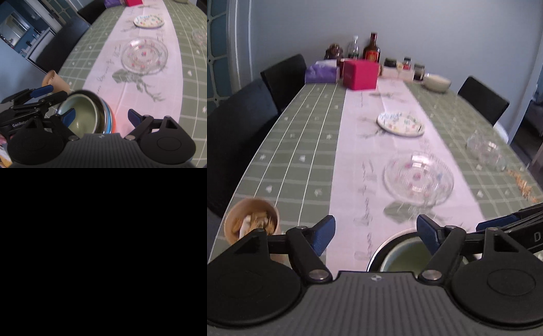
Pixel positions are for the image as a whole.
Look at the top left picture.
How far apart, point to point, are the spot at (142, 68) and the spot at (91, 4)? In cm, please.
74.0 cm
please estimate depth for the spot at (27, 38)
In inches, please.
55.7 in
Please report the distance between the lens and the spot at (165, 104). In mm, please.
181 mm
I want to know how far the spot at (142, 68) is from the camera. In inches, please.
9.8 in
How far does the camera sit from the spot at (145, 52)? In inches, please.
10.6 in
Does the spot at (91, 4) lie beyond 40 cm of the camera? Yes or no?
Yes
